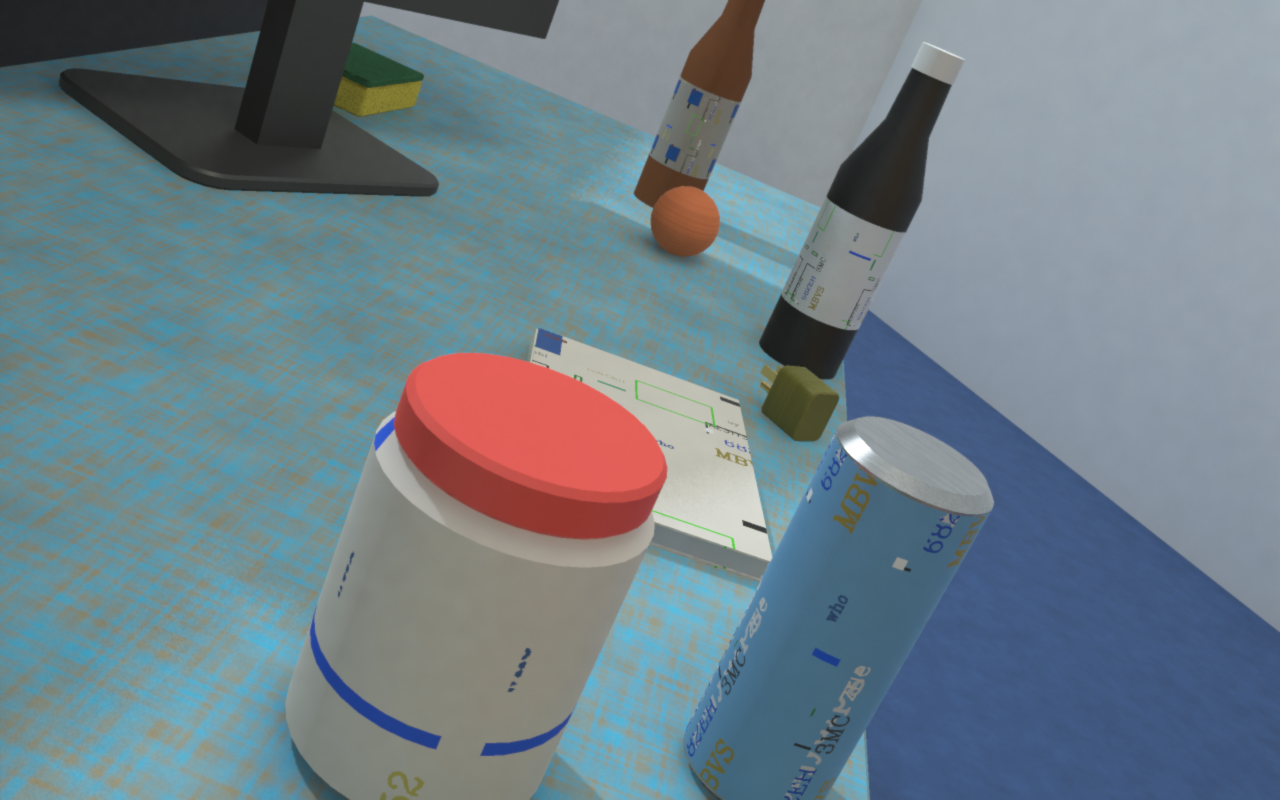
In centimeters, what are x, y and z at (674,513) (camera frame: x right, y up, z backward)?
(1.6, -5.2, -55.9)

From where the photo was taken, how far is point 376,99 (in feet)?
3.350

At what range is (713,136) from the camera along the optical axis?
1.094 metres

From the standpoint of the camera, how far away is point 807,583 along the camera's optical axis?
0.378 metres

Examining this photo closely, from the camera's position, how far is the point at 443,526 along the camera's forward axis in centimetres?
30.7

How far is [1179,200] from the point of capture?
11.803 ft

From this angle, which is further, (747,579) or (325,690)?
(747,579)

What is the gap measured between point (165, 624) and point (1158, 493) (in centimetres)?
357.6

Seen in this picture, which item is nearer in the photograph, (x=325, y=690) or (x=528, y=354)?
(x=325, y=690)

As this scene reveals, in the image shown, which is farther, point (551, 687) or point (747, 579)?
point (747, 579)

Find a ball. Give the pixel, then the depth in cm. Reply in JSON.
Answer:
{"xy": [685, 221], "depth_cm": 96.7}

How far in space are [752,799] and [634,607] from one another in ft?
0.376

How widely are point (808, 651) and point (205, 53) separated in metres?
0.828

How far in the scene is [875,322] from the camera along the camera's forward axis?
14.700 feet

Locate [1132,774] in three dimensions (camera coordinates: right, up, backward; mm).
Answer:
(909, -691, -2253)

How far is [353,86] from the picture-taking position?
0.999 metres

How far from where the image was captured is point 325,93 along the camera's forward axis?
83.2cm

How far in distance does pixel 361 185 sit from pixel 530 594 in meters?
0.571

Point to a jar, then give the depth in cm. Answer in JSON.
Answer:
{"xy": [473, 582], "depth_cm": 31.0}
